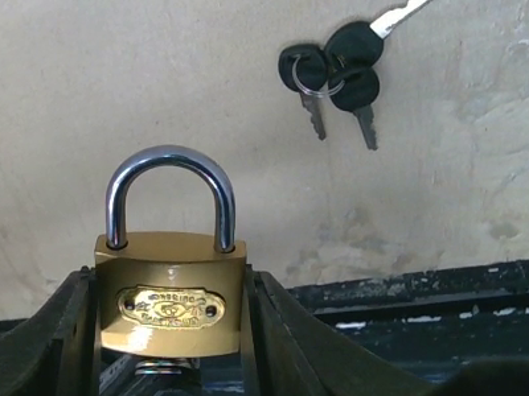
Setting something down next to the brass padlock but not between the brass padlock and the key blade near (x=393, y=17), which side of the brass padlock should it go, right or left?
Left.

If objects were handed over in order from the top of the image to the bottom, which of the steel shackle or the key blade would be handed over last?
The steel shackle.

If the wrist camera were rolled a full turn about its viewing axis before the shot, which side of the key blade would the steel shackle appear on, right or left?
Left.

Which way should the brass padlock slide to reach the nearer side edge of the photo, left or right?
Left.

